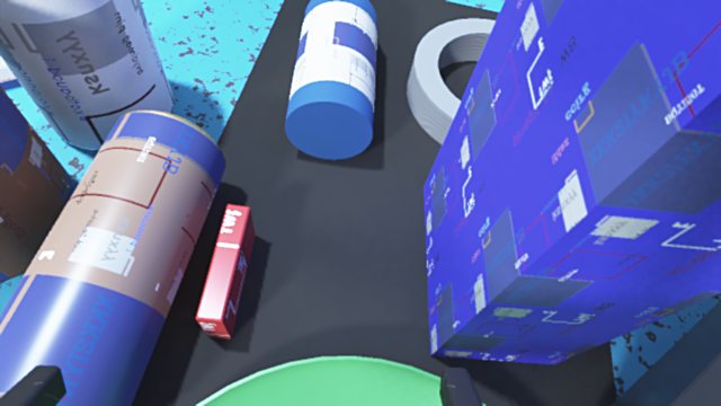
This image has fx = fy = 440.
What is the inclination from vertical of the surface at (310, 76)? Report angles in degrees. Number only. 58
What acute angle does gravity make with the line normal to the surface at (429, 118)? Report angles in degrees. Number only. 90
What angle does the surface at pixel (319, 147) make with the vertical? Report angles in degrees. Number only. 0
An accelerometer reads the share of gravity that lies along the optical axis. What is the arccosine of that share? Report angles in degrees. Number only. 32
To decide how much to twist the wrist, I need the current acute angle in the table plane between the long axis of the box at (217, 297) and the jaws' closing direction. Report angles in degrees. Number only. 86
